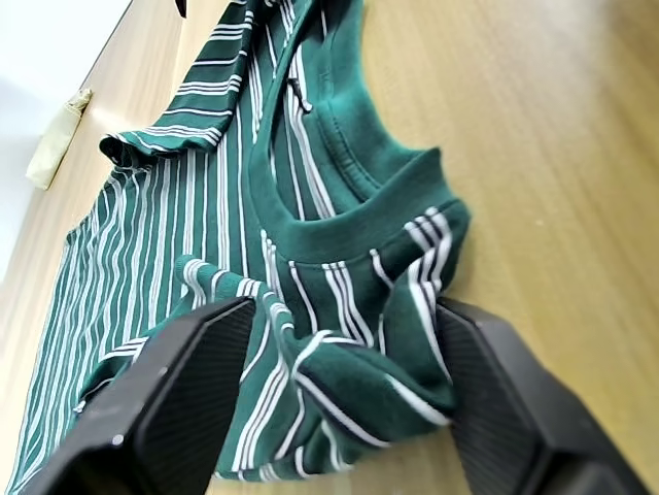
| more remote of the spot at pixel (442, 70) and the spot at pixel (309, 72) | The spot at pixel (309, 72) |
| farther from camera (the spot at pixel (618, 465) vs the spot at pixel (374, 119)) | The spot at pixel (374, 119) |
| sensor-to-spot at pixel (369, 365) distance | 3.1in |
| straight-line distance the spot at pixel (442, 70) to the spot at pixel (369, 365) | 4.9in |
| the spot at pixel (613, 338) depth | 3.2in |
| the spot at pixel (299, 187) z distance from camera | 5.9in |
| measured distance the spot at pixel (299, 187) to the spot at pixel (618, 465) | 5.5in |
